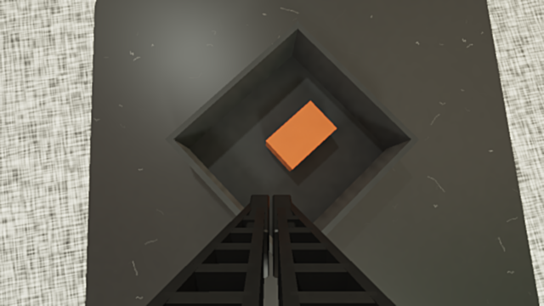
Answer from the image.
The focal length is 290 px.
**Question:** In this picture, how far from the camera is pixel 441,250, in centimeters? No need to be exact.
**Answer:** Estimated at 27 cm.

**Question:** In this picture, how far from the camera is pixel 115,82, in centimeters? No need to be exact.
**Answer:** Estimated at 28 cm.

**Question:** In this picture, how far from the camera is the bin near 269,104, in centimeters? No need to be exact.
**Answer:** Estimated at 28 cm.

**Question:** In this picture, how far from the camera is the block near 300,136, in centimeters? No need to be exact.
**Answer:** Estimated at 25 cm.

**Question:** In this picture, how far from the camera is pixel 461,189, in centimeters? No need to be exact.
**Answer:** Estimated at 28 cm.

**Question:** In this picture, how far from the camera is pixel 42,235, in centimeters? No need to be exact.
**Answer:** Estimated at 26 cm.

**Question:** Is pixel 325,65 nearer than 38 cm to the camera or not?
**Answer:** Yes

**Question:** What's the depth to pixel 93,162, in centimeters? No need to be exact.
**Answer:** Maybe 27 cm.

